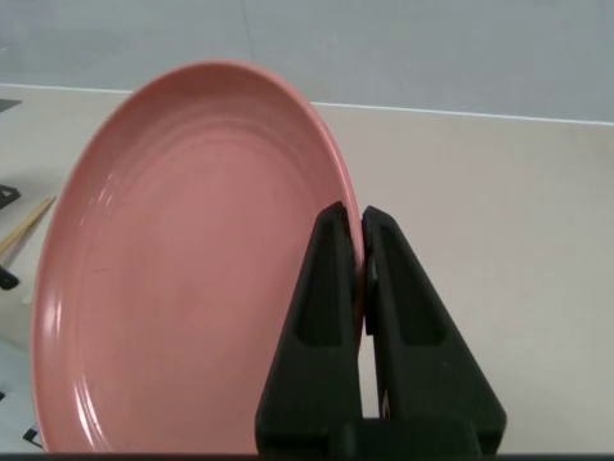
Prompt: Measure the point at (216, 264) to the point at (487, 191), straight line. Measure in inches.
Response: About 17 inches

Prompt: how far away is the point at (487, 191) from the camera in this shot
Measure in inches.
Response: About 20 inches

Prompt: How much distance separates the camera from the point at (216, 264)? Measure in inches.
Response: About 6 inches

